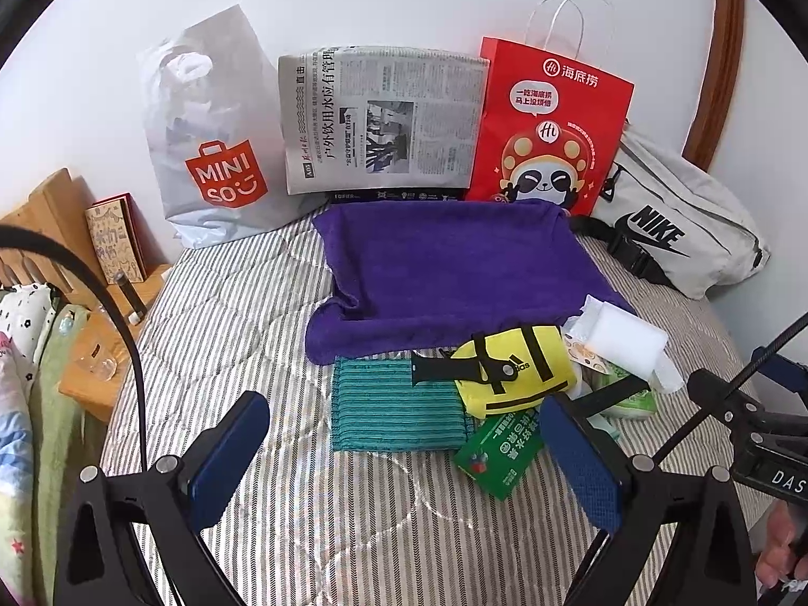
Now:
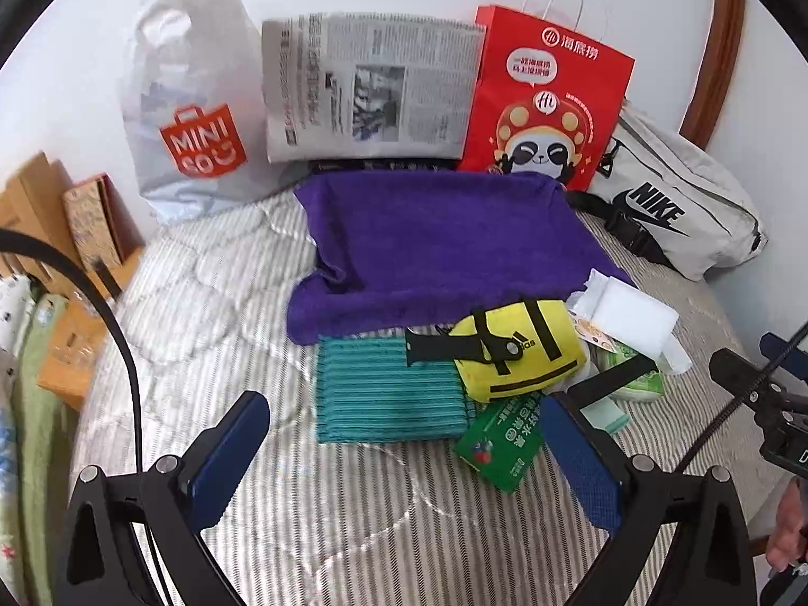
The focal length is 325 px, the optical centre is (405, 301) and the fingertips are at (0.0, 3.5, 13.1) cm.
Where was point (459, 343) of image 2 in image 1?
[460, 365]
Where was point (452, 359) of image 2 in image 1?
[453, 379]
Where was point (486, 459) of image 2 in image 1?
[481, 469]
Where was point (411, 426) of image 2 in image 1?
[416, 438]
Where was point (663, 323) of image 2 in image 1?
[655, 344]
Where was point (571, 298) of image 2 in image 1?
[567, 322]
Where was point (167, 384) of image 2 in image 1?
[194, 397]
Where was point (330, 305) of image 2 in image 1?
[346, 330]
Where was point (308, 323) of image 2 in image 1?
[325, 346]
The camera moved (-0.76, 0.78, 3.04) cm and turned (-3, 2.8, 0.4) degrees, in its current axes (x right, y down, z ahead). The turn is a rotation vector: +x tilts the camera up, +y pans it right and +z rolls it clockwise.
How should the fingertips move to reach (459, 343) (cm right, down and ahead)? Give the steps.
In image 1: (460, 365)
Lens distortion: small
With the camera's turn undone = (460, 365) rotated by (3, -2.8, -0.4) degrees = (444, 347)
Shift in x = 444 - 459 = -15 px
Pixels from centre = 444 - 405 = 39 px
Depth = (focal length * move right - pixels from centre * move ahead) / shift = (325 * (-0.76) - 39 * 3.04) / (-15) = (-247 - 118.56) / (-15) = -365.56 / (-15) = 24.4 cm
Right of the camera ≈ 4.1 cm
Down from the camera ≈ 3.3 cm
Offset = (right, down, depth) - fingertips = (4.1, 3.3, 24.4) - (0.0, 3.5, 13.1) = (4.1, -0.2, 11.3) cm
If I closed now, would that point be between the fingertips? no
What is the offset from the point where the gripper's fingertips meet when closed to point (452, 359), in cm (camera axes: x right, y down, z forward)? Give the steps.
In image 1: (453, 379)
Lens distortion: small
With the camera's turn undone = (453, 379) rotated by (3, -2.8, -0.4) degrees = (437, 361)
Shift in x = 437 - 452 = -15 px
Pixels from centre = 437 - 405 = 32 px
Depth = (focal length * move right - pixels from centre * move ahead) / shift = (325 * (-0.76) - 32 * 3.04) / (-15) = (-247 - 97.28) / (-15) = -344.28 / (-15) = 23.0 cm
Right of the camera = (x - centre x) * depth / focal length = (452 - 405) * 23.0 / 325 = 3.3 cm
Down from the camera = (y - centre y) * depth / focal length = (359 - 301) * 23.0 / 325 = 4.1 cm
Offset = (right, down, depth) - fingertips = (3.3, 4.1, 23.0) - (0.0, 3.5, 13.1) = (3.3, 0.6, 9.9) cm
If I closed now, would that point be between the fingertips? no
